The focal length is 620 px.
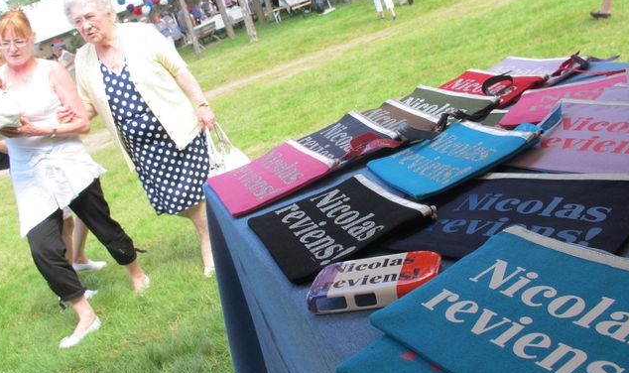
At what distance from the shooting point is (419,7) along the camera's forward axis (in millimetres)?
14872

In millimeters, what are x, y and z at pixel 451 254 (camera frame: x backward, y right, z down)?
(-1022, 227, 112)

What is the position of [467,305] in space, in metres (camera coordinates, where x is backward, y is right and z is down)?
(-0.83, 0.21, 0.16)

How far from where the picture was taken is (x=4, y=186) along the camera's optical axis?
11.0 metres

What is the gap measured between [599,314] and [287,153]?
1294mm

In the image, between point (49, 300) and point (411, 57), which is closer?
point (49, 300)

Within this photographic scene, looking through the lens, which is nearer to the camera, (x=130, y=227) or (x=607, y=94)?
(x=607, y=94)

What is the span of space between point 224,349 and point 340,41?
11781 millimetres

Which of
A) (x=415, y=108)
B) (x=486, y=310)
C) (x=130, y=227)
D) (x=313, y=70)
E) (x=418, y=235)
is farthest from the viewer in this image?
(x=313, y=70)

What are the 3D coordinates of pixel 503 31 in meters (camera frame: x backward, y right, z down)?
(-8.60, 2.62, -2.15)

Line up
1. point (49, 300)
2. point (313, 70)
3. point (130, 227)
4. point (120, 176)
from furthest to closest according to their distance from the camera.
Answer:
point (313, 70)
point (120, 176)
point (130, 227)
point (49, 300)

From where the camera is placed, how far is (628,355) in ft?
2.15

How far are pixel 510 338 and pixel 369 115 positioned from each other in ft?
4.55

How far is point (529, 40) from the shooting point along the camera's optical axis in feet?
24.3

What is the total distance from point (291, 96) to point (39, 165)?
20.4 feet

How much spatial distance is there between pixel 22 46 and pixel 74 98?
0.39 metres

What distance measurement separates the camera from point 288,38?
17.8 m

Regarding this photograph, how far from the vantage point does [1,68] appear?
361 cm

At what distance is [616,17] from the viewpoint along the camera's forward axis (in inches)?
271

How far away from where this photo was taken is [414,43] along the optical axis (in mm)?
10255

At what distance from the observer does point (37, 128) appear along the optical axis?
3442 millimetres

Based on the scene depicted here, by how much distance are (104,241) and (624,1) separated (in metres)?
6.86

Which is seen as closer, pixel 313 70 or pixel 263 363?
pixel 263 363
